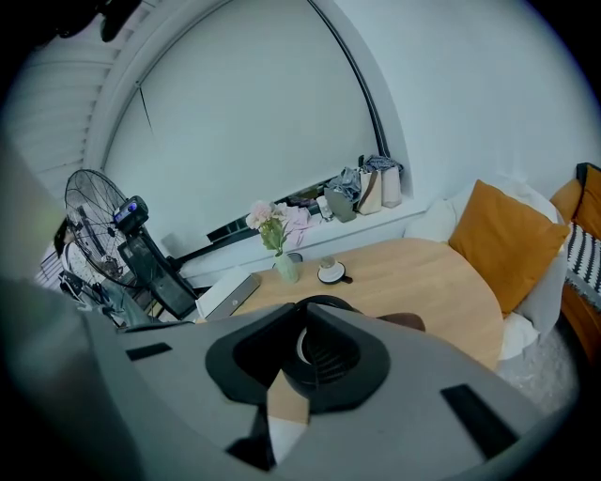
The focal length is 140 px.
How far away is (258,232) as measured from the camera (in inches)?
50.05

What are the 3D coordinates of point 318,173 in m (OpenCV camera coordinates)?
(0.110, -0.452, 0.910)

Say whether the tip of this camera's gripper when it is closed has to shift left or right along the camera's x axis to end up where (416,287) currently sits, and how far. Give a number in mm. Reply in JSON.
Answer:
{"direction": "right", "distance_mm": 291}

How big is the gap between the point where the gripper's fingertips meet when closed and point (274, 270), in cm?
50.3

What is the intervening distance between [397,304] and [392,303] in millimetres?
14

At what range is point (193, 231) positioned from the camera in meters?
1.189

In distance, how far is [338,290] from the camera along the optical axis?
394 mm

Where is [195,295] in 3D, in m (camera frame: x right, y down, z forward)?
(-0.685, 0.358, 0.751)

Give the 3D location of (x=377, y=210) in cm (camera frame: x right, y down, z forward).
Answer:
(45.7, -17.4, 79.3)

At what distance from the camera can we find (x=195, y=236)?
121.6 centimetres

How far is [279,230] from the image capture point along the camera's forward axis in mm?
409

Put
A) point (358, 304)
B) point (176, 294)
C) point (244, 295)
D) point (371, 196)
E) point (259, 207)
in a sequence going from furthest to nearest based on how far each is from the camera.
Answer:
point (176, 294)
point (371, 196)
point (244, 295)
point (259, 207)
point (358, 304)

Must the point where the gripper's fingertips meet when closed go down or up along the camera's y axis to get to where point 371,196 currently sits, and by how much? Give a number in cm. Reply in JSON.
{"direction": "up", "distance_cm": 29.8}

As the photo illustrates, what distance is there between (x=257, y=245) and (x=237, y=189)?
45.9cm

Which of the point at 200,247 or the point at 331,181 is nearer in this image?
the point at 331,181

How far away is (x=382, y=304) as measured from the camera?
0.304 metres

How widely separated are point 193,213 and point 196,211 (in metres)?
0.044

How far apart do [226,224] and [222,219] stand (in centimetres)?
6.3

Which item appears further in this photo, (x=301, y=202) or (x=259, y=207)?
(x=301, y=202)

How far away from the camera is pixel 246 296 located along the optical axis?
1.647 feet

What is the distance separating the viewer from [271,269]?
0.603 metres

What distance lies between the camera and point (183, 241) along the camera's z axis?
1.266 meters

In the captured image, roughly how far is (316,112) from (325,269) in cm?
92.6

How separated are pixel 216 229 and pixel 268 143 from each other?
85.1 cm

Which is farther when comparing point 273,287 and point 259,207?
point 273,287

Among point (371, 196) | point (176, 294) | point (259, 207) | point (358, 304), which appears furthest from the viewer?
point (176, 294)

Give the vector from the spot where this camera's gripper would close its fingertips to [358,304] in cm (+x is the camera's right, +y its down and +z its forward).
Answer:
(15.1, 11.6, 22.8)
